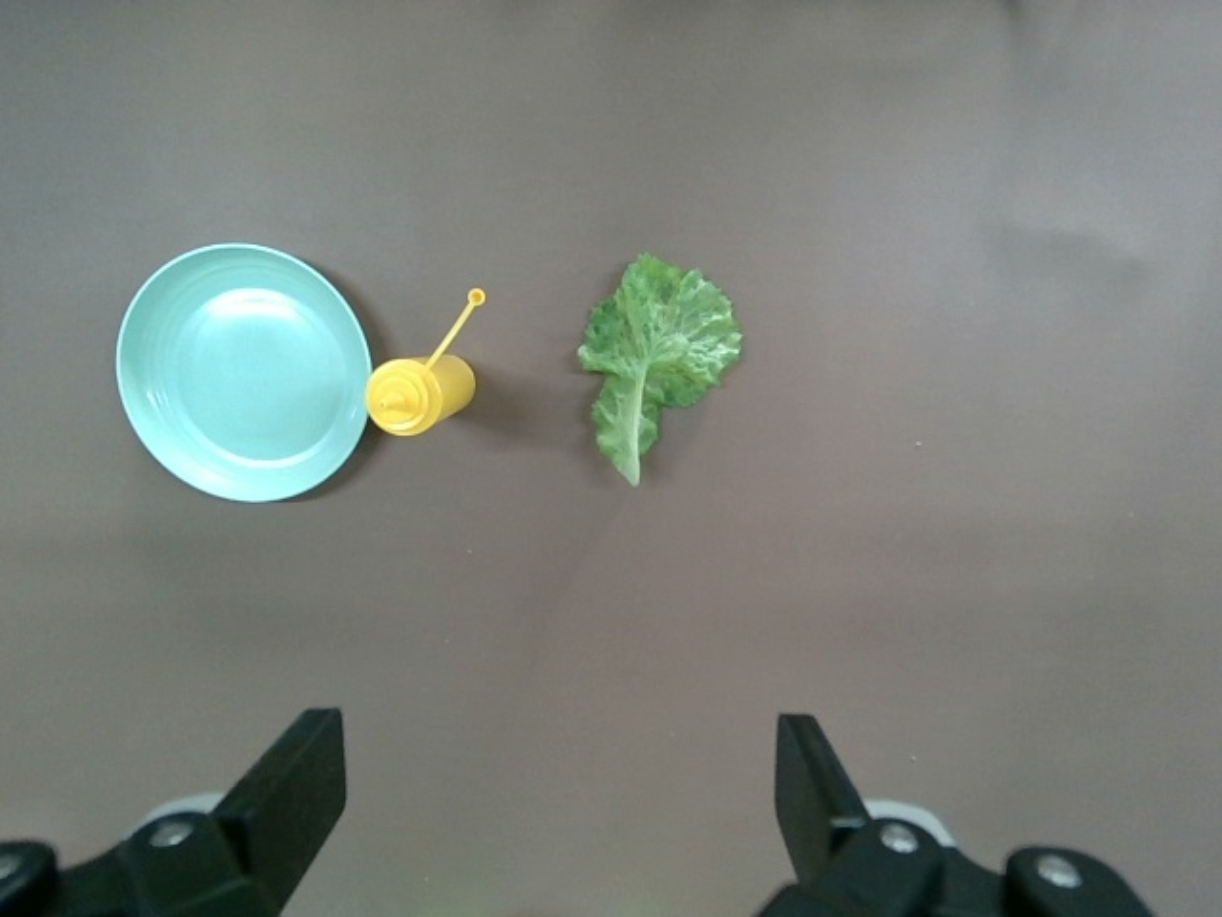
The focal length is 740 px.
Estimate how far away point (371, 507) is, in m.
0.61
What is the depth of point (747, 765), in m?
0.65
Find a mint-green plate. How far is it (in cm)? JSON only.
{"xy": [243, 367], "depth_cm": 58.8}
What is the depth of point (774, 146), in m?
0.57
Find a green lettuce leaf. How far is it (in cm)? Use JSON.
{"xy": [663, 339], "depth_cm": 57.3}
